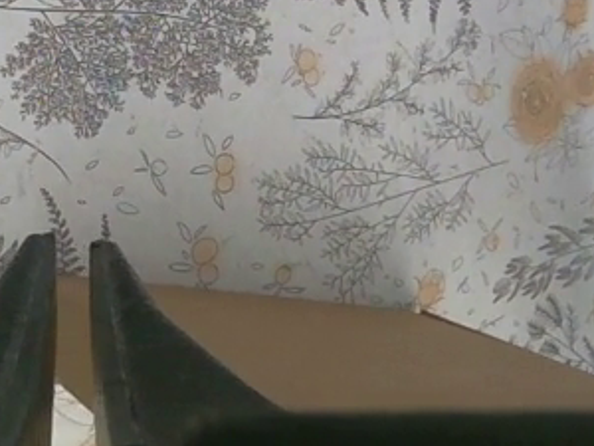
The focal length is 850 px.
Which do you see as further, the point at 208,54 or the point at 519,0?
the point at 519,0

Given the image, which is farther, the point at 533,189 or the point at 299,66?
the point at 533,189

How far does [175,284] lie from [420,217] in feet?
0.455

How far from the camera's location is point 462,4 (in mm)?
436

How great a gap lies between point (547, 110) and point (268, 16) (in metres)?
0.186

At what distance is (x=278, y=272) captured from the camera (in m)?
0.383

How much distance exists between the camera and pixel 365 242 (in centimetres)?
41.4

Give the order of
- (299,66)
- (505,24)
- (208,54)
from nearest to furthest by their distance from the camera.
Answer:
1. (208,54)
2. (299,66)
3. (505,24)

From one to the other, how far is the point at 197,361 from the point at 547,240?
426 millimetres

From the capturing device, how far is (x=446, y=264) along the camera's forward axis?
449 mm

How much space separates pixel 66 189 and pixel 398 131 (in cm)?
17.1

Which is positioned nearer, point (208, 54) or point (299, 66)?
point (208, 54)

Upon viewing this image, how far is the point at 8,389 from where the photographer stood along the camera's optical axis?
8.0 cm

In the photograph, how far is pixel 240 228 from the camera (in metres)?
0.368

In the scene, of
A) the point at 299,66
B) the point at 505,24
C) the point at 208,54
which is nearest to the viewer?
the point at 208,54

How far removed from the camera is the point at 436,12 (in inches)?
16.74

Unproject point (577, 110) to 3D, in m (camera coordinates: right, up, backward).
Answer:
(0.145, 0.062, -0.499)

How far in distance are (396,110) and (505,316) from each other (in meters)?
0.133

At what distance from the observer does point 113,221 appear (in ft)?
1.077

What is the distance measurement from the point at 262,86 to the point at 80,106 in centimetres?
8.6

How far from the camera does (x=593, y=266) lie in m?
0.523

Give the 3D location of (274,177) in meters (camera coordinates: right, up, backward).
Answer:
(-0.011, 0.020, -0.376)

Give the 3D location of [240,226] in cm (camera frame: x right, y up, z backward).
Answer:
(-2.5, -0.2, -36.8)
